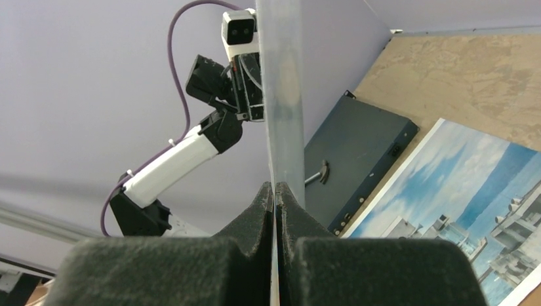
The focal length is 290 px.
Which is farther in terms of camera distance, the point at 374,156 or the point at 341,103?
the point at 341,103

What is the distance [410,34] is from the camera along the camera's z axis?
2.621 feet

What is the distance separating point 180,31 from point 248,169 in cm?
43.8

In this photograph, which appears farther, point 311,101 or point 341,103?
point 311,101

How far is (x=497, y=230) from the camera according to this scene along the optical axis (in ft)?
1.33

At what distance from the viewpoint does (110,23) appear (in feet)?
2.28

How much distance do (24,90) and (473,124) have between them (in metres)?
0.99

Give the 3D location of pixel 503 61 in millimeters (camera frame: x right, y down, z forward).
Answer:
(450, -177, 532)

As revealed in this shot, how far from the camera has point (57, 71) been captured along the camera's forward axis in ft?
2.28

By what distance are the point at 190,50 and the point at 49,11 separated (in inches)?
12.27

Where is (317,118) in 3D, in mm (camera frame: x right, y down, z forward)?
(153, -114, 931)

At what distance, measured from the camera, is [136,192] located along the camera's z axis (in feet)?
1.70

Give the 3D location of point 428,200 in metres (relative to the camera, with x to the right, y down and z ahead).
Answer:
(0.293, 0.087, 0.515)

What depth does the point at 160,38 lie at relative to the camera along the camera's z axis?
73.4 centimetres

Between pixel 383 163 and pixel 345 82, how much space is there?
15.52 inches

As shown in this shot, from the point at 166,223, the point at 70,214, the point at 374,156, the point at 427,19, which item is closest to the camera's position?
the point at 166,223

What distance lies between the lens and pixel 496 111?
497mm

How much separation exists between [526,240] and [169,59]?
2.619 feet

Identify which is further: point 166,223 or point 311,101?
point 311,101

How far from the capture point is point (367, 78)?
0.86 m

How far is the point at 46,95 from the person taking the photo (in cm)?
70.4

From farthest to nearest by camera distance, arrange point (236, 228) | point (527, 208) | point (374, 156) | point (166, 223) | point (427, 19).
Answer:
point (427, 19)
point (374, 156)
point (166, 223)
point (527, 208)
point (236, 228)

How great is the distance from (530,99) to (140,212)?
704 millimetres
